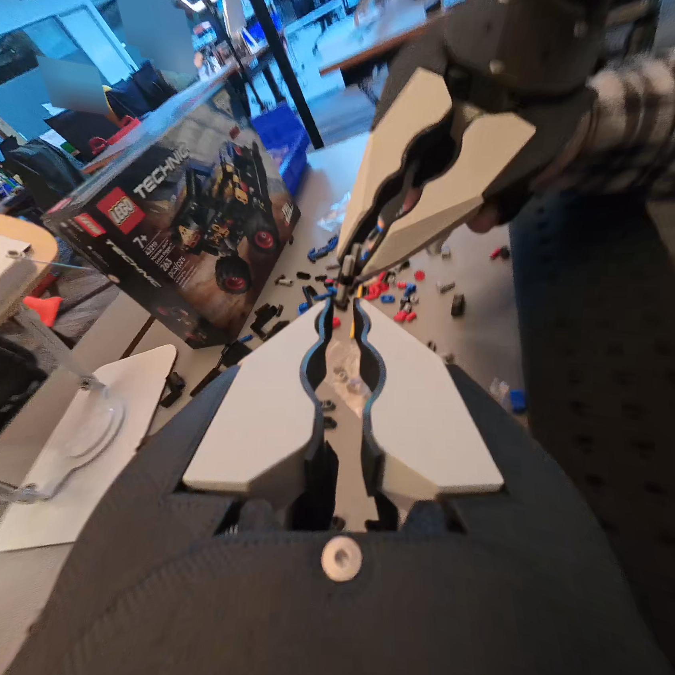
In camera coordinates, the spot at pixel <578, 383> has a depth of 0.195 m.
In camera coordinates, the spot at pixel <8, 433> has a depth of 0.471 m.
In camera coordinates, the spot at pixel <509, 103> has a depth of 0.146 m.
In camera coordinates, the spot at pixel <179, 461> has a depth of 0.069 m.
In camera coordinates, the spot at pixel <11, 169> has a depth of 2.834 m.
